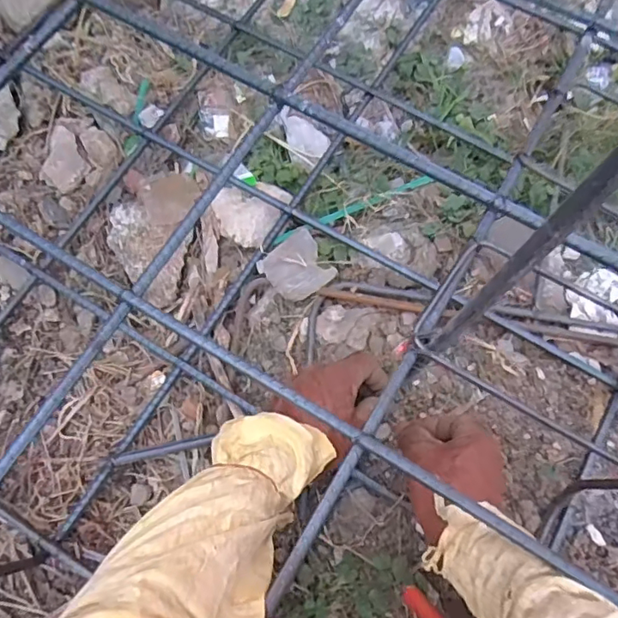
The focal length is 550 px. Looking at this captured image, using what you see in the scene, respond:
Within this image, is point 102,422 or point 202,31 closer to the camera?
point 102,422

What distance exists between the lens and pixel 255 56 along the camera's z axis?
0.692 meters

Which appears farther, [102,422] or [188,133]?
[188,133]

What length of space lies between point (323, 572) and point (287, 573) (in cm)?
18.7

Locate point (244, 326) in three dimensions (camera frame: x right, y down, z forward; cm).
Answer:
(-6.6, 1.8, 56.0)

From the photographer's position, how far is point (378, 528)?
0.483 meters

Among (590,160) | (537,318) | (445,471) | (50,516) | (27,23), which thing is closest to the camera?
(445,471)

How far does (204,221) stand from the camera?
60.7cm

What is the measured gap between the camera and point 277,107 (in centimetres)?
41.0

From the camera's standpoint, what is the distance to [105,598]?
0.244 meters

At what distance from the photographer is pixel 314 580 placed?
1.560 ft

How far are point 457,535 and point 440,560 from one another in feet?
0.061

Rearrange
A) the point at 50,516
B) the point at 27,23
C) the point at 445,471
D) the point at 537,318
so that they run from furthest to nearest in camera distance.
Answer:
the point at 27,23 → the point at 537,318 → the point at 50,516 → the point at 445,471

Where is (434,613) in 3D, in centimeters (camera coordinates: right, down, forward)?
(9.2, 22.3, 40.2)

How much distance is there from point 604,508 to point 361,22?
24.64 inches

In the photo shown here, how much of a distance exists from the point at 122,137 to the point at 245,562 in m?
0.525

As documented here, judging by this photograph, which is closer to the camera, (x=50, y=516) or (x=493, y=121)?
(x=50, y=516)

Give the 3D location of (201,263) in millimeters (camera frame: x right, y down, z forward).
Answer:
(-116, -49, 589)

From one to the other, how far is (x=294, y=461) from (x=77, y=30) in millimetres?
640

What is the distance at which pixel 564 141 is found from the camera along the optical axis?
0.582 meters

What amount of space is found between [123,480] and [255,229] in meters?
0.279

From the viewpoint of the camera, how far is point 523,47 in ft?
2.305

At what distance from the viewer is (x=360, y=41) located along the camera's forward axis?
70.9 cm
